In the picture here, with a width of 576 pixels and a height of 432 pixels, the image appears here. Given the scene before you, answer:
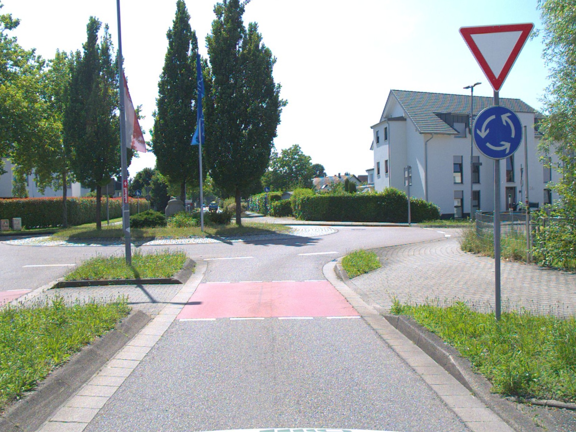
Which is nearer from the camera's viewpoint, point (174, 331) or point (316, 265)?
point (174, 331)

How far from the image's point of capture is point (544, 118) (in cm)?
1202

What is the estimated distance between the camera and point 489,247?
51.2 feet

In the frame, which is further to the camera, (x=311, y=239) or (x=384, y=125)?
(x=384, y=125)

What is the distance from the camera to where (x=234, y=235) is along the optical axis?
2537 cm

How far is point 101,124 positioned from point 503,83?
78.0 ft

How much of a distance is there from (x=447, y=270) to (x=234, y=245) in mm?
10306

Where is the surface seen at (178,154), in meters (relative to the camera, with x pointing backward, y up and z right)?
(-33.60, 3.42, -6.33)

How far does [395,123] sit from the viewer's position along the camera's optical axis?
169 ft

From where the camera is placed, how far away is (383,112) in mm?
55430

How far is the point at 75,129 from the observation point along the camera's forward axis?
27600 millimetres

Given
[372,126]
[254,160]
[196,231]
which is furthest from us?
[372,126]

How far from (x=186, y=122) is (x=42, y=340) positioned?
28.8 metres

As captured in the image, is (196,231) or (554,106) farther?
(196,231)

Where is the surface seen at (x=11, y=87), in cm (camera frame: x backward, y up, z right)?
(-3444, 733, -1653)

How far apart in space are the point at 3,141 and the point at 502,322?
35494 mm

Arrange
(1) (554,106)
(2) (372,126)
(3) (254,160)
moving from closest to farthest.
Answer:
(1) (554,106) < (3) (254,160) < (2) (372,126)

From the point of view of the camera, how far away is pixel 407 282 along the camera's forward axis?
11.5 meters

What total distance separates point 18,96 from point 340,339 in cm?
3224

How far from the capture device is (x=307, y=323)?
7901mm

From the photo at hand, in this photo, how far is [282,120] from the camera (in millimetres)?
28224

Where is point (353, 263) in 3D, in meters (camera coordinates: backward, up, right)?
(-13.88, -1.07, 1.54)

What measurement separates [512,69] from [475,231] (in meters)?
11.8
